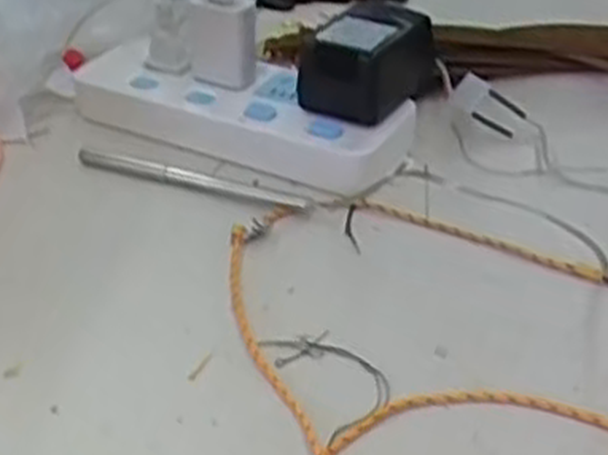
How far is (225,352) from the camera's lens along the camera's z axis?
0.422 m

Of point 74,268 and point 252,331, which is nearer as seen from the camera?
point 252,331

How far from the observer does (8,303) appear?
0.460 meters

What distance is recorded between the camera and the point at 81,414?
0.397 m

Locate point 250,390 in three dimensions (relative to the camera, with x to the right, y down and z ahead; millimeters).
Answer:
(-23, 70, 404)

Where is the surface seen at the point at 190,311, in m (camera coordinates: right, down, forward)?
(-0.054, 0.040, 0.451)

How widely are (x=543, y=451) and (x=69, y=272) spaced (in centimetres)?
24.6

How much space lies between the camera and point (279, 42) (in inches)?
25.26

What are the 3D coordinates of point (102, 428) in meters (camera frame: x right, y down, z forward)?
(-0.084, 0.084, 0.389)

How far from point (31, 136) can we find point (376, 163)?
220 millimetres

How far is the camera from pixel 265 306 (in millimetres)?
452

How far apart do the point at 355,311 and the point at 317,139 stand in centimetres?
11.9

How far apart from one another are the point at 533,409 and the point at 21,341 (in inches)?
9.06

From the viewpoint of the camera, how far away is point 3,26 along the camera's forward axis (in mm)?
603

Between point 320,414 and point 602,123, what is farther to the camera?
point 602,123

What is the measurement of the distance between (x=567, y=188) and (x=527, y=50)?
11.9cm

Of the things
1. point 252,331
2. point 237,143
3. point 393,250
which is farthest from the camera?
point 237,143

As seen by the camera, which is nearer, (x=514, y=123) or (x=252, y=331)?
(x=252, y=331)

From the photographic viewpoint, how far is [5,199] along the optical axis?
1.748 ft

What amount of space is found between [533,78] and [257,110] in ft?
0.590

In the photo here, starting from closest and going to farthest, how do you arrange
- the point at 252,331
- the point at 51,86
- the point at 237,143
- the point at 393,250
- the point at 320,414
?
the point at 320,414 < the point at 252,331 < the point at 393,250 < the point at 237,143 < the point at 51,86

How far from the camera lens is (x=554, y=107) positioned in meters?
0.573

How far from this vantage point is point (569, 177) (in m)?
0.528
